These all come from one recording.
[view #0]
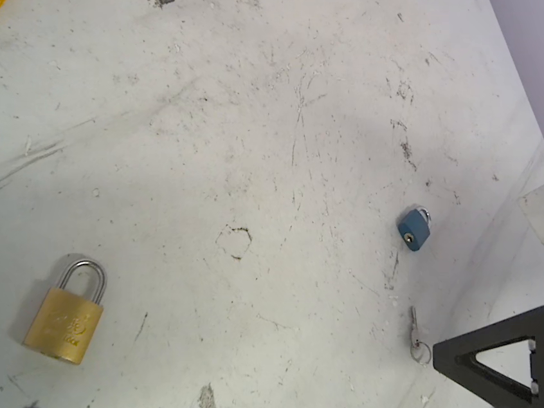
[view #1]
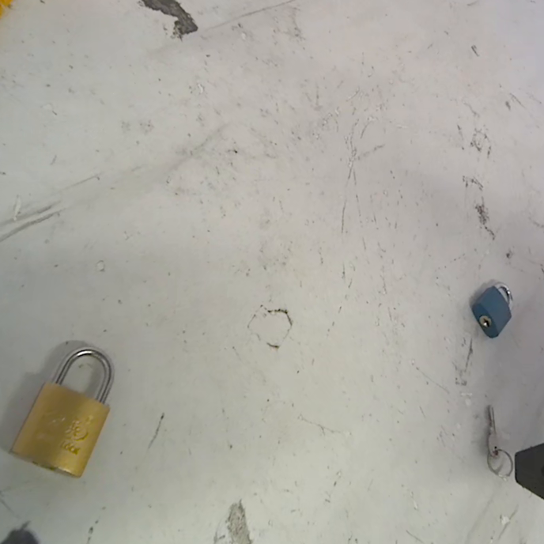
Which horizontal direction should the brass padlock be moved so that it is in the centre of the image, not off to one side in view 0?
right

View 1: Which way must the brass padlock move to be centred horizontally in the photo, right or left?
right

